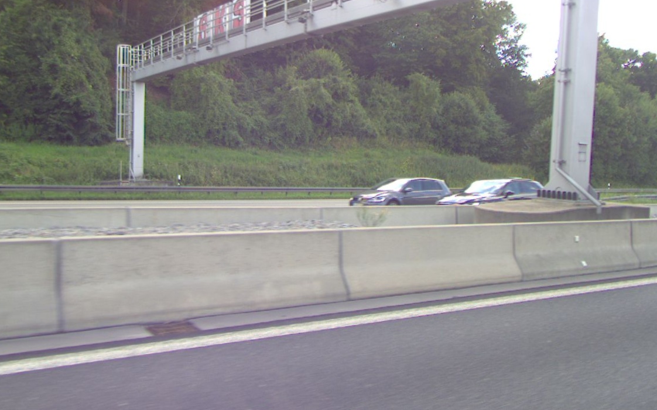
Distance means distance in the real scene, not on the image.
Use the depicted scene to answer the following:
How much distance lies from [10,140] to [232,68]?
3027cm

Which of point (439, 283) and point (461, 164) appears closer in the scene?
point (439, 283)

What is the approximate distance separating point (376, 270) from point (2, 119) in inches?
1650

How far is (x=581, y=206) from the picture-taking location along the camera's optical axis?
1182 cm

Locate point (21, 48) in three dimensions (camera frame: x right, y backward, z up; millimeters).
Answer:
(-23347, -41057, 11469)

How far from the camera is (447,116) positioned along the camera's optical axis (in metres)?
67.6

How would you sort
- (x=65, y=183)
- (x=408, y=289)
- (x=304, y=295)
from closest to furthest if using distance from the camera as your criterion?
1. (x=304, y=295)
2. (x=408, y=289)
3. (x=65, y=183)

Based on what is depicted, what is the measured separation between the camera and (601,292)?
8505 mm

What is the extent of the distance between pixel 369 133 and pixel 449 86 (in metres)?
21.4

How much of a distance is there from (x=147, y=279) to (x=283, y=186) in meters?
32.8

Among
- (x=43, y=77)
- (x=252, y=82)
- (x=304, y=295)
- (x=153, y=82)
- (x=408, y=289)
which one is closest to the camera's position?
(x=304, y=295)

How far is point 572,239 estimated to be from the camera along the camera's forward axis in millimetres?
10730

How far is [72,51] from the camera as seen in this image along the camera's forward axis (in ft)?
131

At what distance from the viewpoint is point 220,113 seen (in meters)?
48.3

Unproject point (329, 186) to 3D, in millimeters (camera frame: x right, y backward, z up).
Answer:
(-9, -41401, 1295)

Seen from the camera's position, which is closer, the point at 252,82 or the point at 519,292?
the point at 519,292

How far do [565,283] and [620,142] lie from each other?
7519 cm

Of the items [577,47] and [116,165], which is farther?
[116,165]

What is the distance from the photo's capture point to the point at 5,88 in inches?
1505

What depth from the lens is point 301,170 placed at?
145ft

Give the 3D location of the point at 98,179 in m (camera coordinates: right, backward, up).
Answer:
(-13.41, -32.29, 1.41)

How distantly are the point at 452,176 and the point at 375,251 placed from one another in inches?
1946

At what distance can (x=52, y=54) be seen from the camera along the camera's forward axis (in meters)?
38.6
